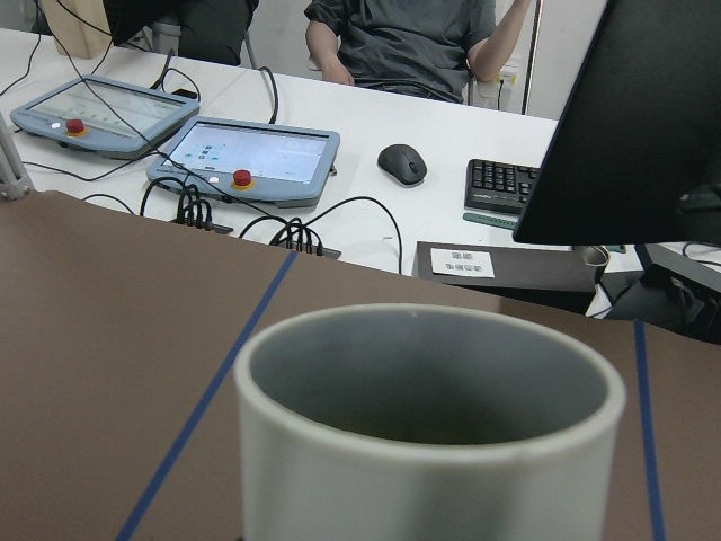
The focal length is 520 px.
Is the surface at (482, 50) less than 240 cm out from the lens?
Yes
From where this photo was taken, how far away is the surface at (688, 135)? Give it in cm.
Around 51.5 cm
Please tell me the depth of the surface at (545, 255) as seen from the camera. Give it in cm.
Around 70.4 cm
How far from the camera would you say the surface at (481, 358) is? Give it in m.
Around 0.150 m
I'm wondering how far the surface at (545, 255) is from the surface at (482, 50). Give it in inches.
Around 41.4 in
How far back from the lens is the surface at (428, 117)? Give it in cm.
Around 111.8 cm
